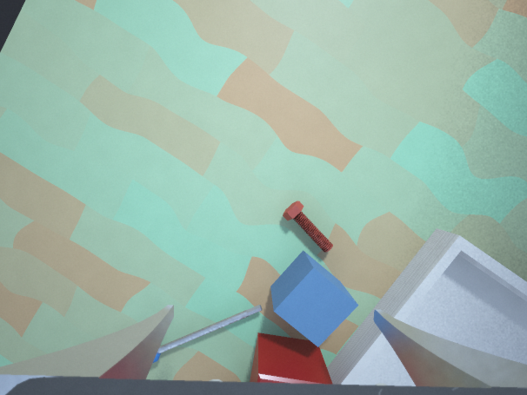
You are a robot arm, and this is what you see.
To bring the tool in line with the cube seen at (x=288, y=361), nudge it right.
The Euclidean distance from the gripper fingertips to the bolt is 7.0 centimetres.
The horizontal offset in the image from the tool tip to pixel (x=512, y=91) is 15.4 centimetres to the right.
In my own camera frame, to point at the cube seen at (x=288, y=361) I have to go down.
Before approaching pixel (x=351, y=328), the arm must first move 6.1 centimetres to the right and 4.8 centimetres down.
